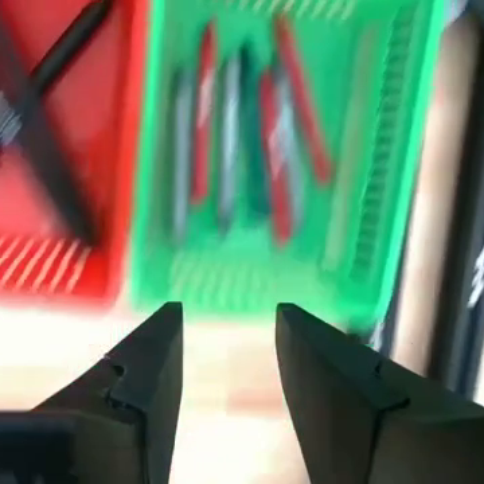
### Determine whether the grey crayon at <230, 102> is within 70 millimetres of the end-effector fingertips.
no

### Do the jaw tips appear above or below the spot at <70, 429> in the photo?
above

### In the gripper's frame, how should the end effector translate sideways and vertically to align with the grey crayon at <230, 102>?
right: 8 millimetres; up: 46 millimetres

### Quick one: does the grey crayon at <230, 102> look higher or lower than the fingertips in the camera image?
higher

